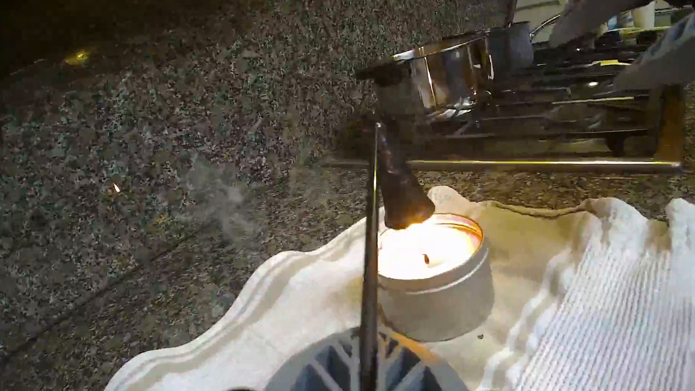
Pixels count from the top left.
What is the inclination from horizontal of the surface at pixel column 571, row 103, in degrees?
approx. 2 deg
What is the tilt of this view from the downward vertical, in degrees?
approx. 69 deg
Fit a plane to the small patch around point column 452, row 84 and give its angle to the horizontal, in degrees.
approx. 85 deg
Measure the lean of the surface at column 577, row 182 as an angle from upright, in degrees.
approx. 90 deg
